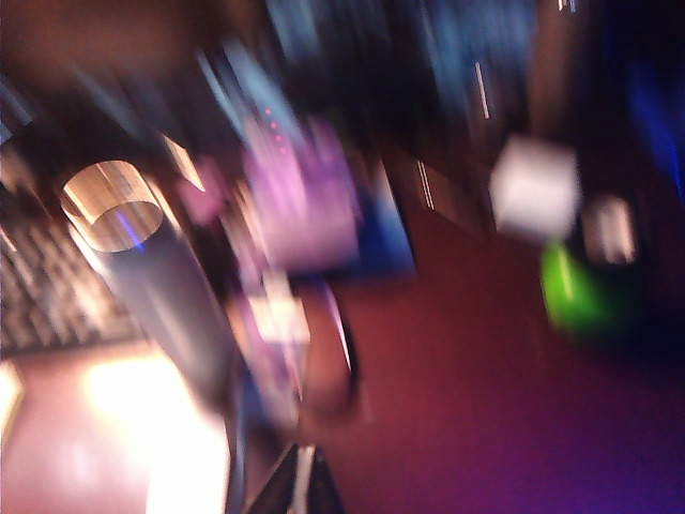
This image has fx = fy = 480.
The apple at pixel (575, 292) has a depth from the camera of 41.6 centimeters.
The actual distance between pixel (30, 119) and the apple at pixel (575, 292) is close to 77.2 centimeters.
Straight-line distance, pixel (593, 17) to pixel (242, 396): 54.7 centimeters.
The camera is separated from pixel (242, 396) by 45.1 centimeters.
